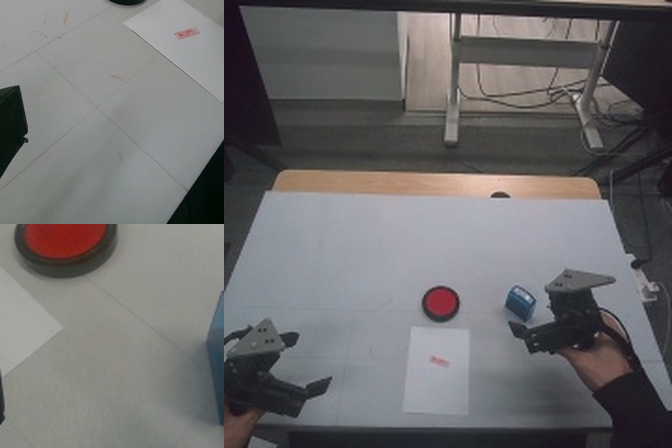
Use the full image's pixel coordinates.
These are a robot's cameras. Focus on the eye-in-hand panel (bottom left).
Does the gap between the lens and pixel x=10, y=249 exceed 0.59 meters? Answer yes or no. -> no
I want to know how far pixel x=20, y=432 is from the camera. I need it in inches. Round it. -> 7 inches
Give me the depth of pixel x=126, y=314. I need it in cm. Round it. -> 22 centimeters
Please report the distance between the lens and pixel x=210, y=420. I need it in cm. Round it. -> 18 centimeters
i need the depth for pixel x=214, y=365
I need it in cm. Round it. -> 18 centimeters
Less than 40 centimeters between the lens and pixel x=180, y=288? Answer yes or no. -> yes
